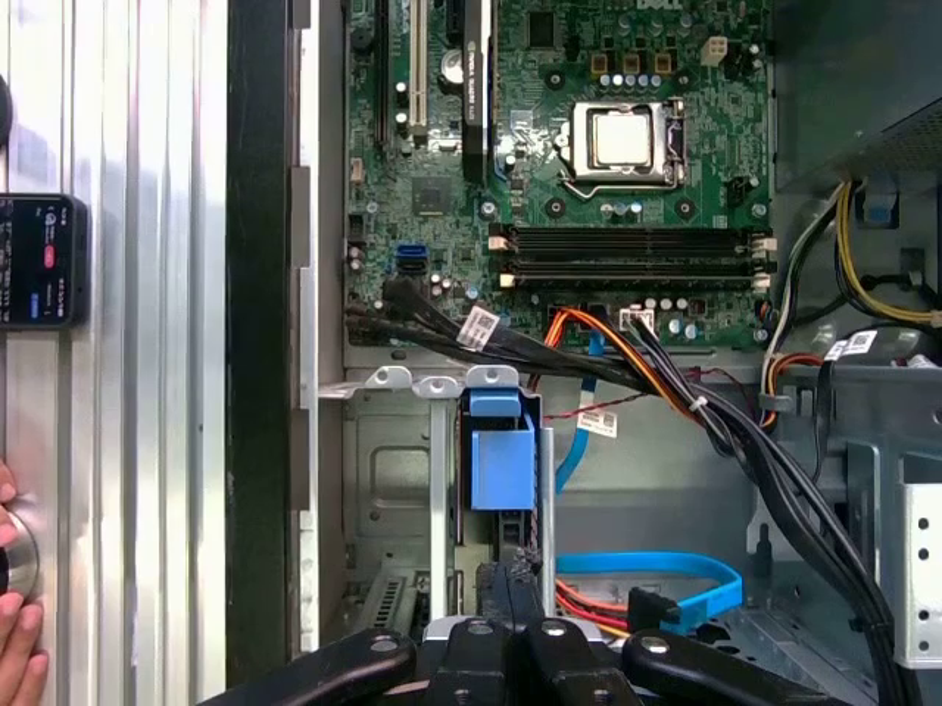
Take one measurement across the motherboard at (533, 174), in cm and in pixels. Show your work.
Real span ≈ 24.2 cm
Edges: (349, 174), (769, 174)
Apparent span = 769 - 349 = 420 px
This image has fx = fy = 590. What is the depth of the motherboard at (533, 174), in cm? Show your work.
Depth = focal length · real span / apparent span = 590 · 24.2 / 420 = 34.0 cm
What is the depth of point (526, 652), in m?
0.116
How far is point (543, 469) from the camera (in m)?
0.203
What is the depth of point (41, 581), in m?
0.349
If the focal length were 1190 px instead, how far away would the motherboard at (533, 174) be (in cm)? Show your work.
Depth = focal length · real span / apparent span = 1190 · 24.2 / 420 = 68.6 cm
